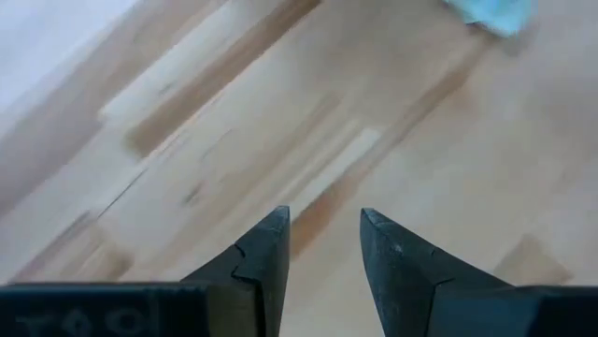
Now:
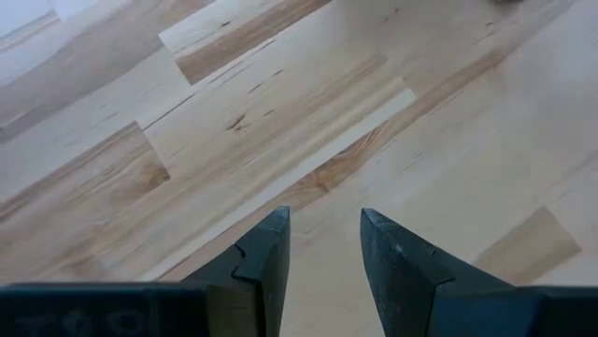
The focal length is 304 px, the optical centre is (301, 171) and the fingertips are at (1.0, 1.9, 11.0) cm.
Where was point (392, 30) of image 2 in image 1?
[344, 63]
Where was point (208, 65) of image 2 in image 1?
[156, 136]
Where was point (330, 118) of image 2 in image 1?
[295, 168]
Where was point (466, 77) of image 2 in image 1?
[428, 105]
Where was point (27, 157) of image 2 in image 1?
out of view
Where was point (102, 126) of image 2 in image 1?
[51, 225]
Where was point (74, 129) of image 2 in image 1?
[23, 232]
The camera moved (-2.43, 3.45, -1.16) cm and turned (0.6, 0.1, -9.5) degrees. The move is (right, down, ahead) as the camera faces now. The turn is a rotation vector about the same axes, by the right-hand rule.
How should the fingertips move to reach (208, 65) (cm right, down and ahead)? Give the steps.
In image 1: (156, 136)
Lens distortion: small
Corrected for the turn = (156, 136) rotated by (-0.6, -0.1, 9.5) degrees = (163, 116)
Disparity in y = 116 - 65 = 51 px
Pixels from centre = 116 - 171 = -55 px
Depth = (focal length * move down - pixels from centre * move ahead) / disparity = (304 * 3.45 - (-55) * (-1.16)) / 51 = (1048.8 - 63.8) / 51 = 985 / 51 = 19.3 cm
Right of the camera = (x - centre x) * depth / focal length = (208 - 301) * 19.3 / 304 = -5.9 cm
Down from the camera = (y - centre y) * depth / focal length = (65 - 171) * 19.3 / 304 = -6.7 cm
From the fingertips = (right, down, depth) - fingertips = (-5.9, -6.7, 19.3) - (1.0, 1.9, 11.0) = (-6.9, -8.6, 8.3) cm
Between the fingers? no
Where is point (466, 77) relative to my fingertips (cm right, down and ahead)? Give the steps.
In image 1: (428, 105)
Lens distortion: small
Corrected for the turn = (428, 105) rotated by (-0.6, -0.1, 9.5) degrees = (436, 130)
Disparity in y = 130 - 77 = 53 px
Pixels from centre = 130 - 171 = -41 px
Depth = (focal length * move down - pixels from centre * move ahead) / disparity = (304 * 3.45 - (-41) * (-1.16)) / 53 = (1048.8 - 47.56) / 53 = 1001.24 / 53 = 18.9 cm
Right of the camera ~ 10.4 cm
Down from the camera ~ -5.9 cm
From the fingertips = (right, down, depth) - fingertips = (10.4, -5.9, 18.9) - (1.0, 1.9, 11.0) = (9.4, -7.8, 7.9) cm
Between the fingers? no
